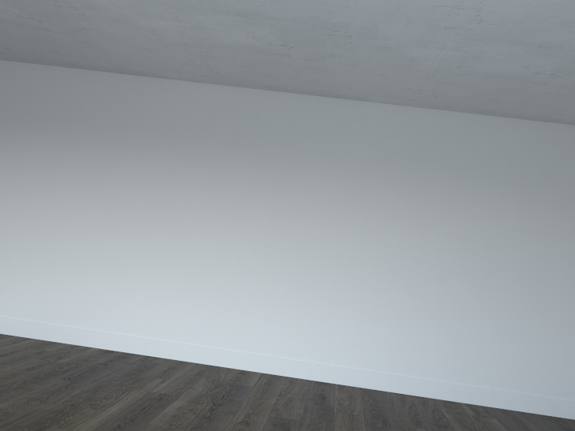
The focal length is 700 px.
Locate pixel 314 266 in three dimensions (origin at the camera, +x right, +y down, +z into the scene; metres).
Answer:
(0.30, 0.58, 7.95)

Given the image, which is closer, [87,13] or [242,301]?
[87,13]

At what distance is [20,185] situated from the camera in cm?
827

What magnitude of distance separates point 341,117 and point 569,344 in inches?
141

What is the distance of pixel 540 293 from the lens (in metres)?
7.74

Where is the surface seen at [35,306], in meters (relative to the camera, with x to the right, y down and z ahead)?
(-2.95, 1.07, 8.17)

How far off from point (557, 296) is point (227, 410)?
4002mm

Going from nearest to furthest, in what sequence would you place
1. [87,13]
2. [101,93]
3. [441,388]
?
1. [87,13]
2. [441,388]
3. [101,93]

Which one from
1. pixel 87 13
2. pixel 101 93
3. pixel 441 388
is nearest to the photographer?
pixel 87 13

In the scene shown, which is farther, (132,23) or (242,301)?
(242,301)

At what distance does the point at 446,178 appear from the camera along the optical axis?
25.9 ft

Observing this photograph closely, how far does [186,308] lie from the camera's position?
8026 millimetres

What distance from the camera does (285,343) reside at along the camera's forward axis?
7.92 m

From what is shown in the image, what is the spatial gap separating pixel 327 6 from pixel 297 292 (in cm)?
368

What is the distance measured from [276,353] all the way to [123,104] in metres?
3.41

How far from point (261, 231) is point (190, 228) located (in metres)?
0.83

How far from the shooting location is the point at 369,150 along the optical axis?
26.2 feet

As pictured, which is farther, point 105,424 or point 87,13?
point 87,13

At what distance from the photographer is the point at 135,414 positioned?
5333 millimetres

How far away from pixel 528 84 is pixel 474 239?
1.99 metres

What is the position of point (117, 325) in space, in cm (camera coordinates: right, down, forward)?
(-197, 128, 808)

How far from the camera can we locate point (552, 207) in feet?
25.6

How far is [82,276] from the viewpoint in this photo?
8148 millimetres
